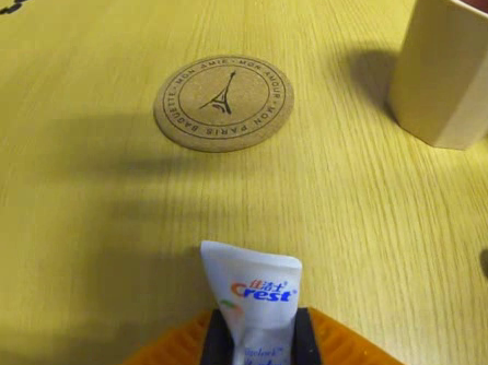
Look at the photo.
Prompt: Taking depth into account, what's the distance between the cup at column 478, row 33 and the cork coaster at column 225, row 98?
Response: 16.1 centimeters

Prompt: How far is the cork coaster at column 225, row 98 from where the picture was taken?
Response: 22.9 centimeters

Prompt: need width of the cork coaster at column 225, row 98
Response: 9.3 centimeters

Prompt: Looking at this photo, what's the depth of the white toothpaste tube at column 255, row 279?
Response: 13.0 centimeters

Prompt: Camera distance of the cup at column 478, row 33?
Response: 12.7 centimeters

